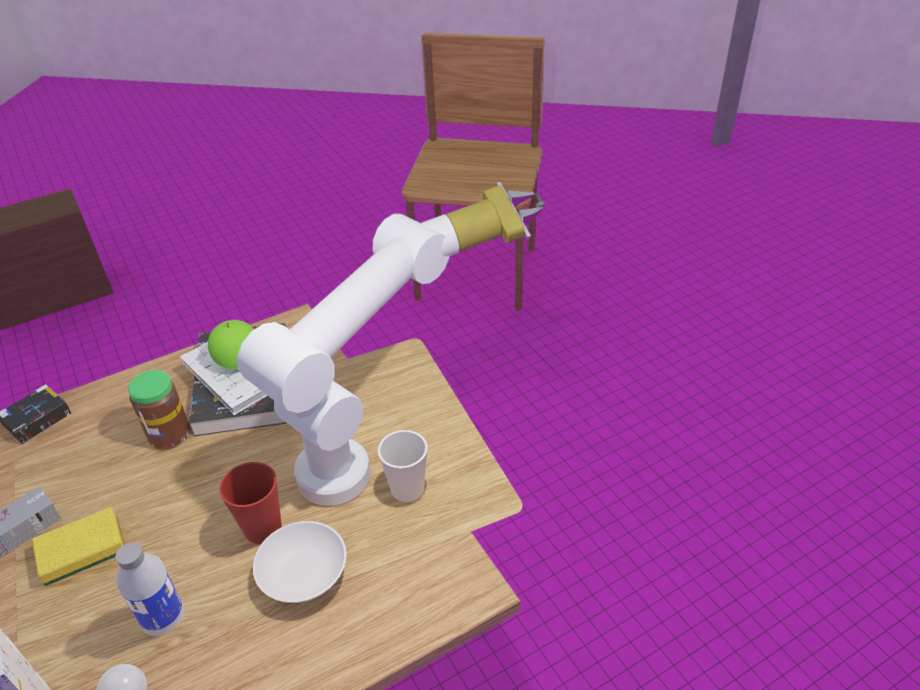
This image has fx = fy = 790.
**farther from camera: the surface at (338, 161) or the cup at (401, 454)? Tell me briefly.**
The surface at (338, 161) is more distant.

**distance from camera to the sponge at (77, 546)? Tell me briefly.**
I'd estimate 1110 mm.

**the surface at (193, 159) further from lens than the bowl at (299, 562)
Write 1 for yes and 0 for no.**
1

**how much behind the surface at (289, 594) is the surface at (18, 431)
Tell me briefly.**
The surface at (18, 431) is 216 mm farther back.

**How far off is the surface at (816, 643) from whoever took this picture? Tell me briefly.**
About 1925 mm from the camera.

